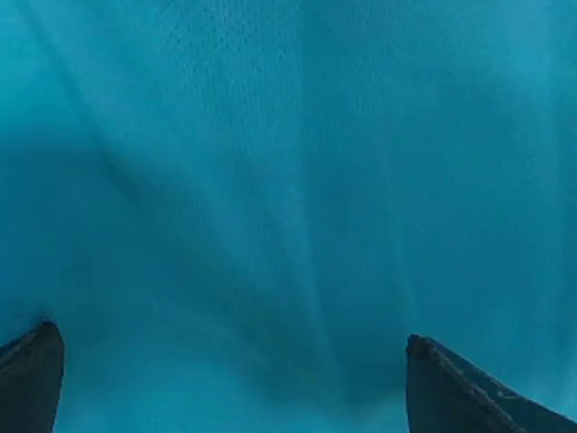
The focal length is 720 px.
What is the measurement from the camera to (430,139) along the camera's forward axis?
0.161 metres

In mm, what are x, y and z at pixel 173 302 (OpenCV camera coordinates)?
(-27, 21, 169)

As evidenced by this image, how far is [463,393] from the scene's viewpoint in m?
0.109

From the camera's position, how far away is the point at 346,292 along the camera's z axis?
0.174 meters

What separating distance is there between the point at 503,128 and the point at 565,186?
0.023 m

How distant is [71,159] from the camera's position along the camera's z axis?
15.1cm

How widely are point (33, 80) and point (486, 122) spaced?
97 mm

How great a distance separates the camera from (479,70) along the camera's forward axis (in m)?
0.156

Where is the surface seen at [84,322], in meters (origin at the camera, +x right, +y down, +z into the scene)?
(-0.049, 0.026, 0.168)

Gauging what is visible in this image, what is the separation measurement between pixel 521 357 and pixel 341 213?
0.067 metres

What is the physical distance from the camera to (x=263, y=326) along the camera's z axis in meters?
0.174

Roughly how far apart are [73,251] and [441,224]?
86 mm

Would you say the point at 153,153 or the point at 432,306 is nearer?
the point at 153,153

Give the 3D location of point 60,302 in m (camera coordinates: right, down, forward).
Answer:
(-0.054, 0.020, 0.165)

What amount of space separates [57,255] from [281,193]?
53mm

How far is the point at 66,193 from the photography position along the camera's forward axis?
0.505 ft

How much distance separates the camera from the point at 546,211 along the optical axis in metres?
0.172

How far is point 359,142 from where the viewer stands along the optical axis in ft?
0.522

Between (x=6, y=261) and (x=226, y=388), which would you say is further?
(x=226, y=388)

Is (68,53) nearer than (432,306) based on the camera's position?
Yes
